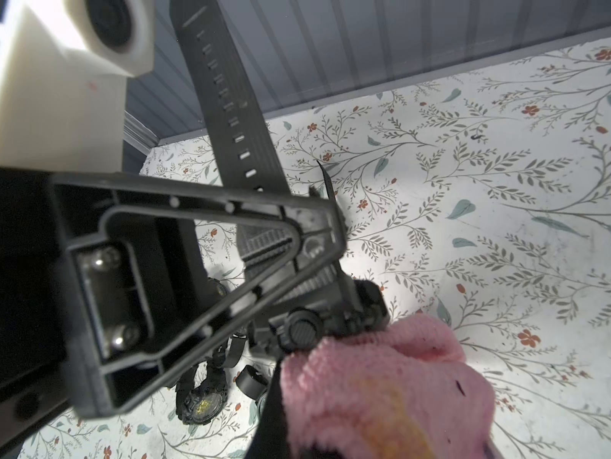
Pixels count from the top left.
Prompt: Quick one: depth of the spot at column 539, row 145?
Options: 3.4 inches | 1.8 inches | 11.9 inches | 6.4 inches
Response: 11.9 inches

Prompt: Estimate the real-world distance between the case seen at column 300, row 327 and the spot at column 297, row 206.
Options: 1.4 inches | 2.9 inches
Response: 1.4 inches

Prompt: Tell me which of the spot at column 100, row 85 and the spot at column 16, row 370 is more distant from the lens.
Options: the spot at column 100, row 85 | the spot at column 16, row 370
Response: the spot at column 100, row 85

